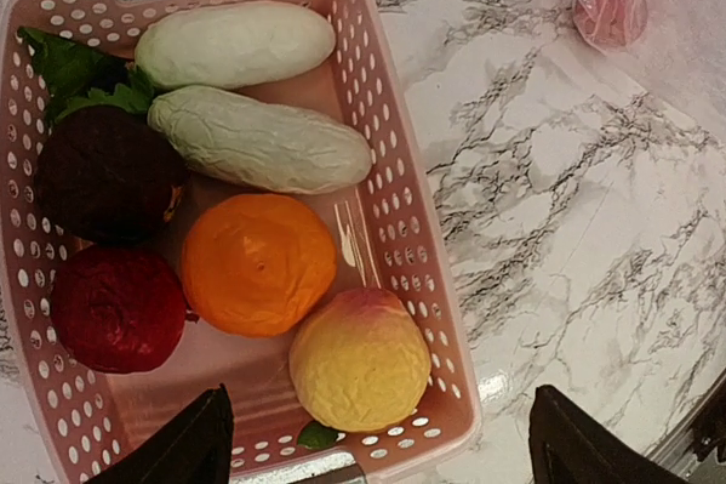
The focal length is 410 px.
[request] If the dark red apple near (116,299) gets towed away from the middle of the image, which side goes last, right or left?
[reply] Right
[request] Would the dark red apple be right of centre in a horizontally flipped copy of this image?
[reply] Yes
